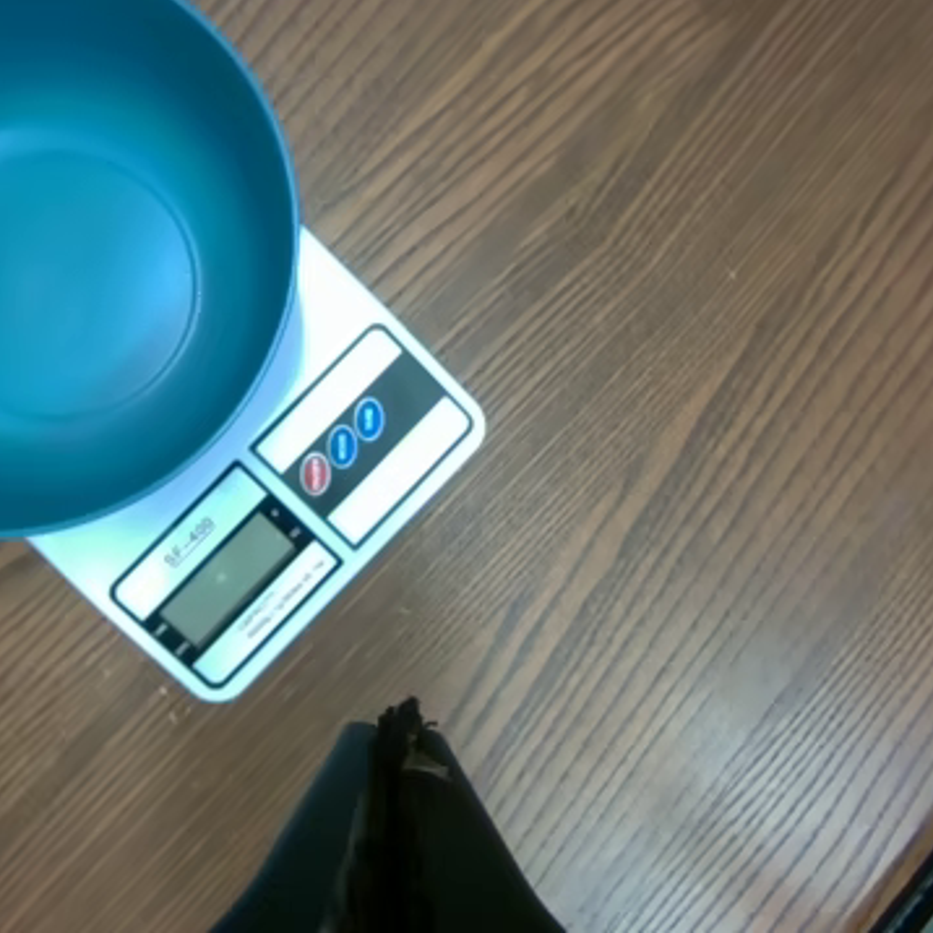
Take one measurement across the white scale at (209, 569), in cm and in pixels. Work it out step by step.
True span ≈ 15.3 cm
Edges: (121, 630), (403, 326)
Apparent span = √((403 − 121)² + (630 − 326)²) = 415 px
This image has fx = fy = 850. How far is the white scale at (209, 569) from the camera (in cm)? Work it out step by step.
Distance = focal length × true span / apparent span = 850 × 15.3 / 415 = 31.3 cm
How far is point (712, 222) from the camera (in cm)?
35.5
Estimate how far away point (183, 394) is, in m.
0.29
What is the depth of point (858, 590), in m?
0.35
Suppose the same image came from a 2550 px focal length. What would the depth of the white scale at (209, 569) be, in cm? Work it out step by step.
Distance = focal length × true span / apparent span = 2550 × 15.3 / 415 = 94.0 cm
